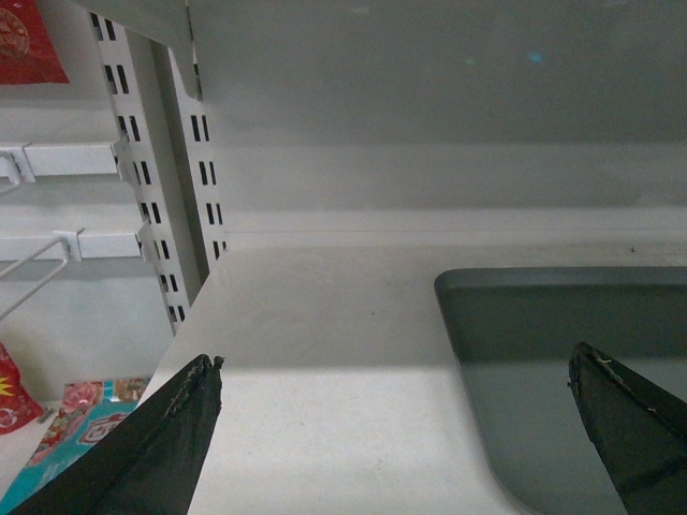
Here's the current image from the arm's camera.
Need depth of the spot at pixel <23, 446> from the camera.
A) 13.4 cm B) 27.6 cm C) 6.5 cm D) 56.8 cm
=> D
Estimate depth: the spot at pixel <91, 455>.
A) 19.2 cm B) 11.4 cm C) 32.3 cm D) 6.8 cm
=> D
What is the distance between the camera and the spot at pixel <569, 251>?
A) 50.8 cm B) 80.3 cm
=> A
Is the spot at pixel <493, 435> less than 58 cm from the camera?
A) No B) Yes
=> B
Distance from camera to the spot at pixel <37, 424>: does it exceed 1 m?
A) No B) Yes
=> A
